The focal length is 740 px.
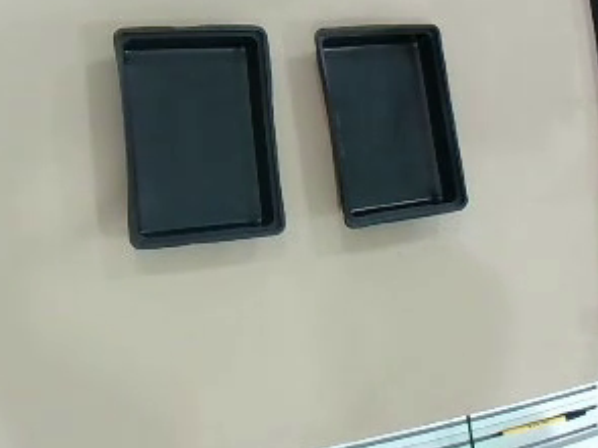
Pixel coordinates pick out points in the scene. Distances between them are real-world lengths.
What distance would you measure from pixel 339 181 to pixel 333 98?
0.254 feet

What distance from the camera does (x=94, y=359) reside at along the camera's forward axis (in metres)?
0.615

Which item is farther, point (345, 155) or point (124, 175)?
point (345, 155)

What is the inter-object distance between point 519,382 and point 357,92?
0.366m

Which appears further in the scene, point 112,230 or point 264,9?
point 264,9

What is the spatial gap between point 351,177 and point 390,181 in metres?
0.042

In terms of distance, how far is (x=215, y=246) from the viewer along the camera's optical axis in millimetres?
658

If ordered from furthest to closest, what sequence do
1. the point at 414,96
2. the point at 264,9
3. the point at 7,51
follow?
1. the point at 414,96
2. the point at 264,9
3. the point at 7,51

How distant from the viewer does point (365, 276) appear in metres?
0.711

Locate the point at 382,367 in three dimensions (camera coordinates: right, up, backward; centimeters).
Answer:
(8.4, -14.3, -71.7)

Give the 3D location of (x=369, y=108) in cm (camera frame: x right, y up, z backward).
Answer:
(7.0, 11.5, -71.5)

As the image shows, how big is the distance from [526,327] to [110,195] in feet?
1.538

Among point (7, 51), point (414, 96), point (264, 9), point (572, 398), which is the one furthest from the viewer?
point (572, 398)

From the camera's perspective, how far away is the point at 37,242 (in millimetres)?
599

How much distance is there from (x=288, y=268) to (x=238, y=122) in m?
0.144

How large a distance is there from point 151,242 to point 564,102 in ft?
1.662

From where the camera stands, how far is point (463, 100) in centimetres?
75.6

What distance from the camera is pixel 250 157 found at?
66.9 cm

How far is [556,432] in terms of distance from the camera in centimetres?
96.9

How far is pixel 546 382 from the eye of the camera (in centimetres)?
79.5

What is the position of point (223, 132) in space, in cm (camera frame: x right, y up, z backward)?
(-6.8, 8.4, -66.0)

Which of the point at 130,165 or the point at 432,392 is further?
the point at 432,392

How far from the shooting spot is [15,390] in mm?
589
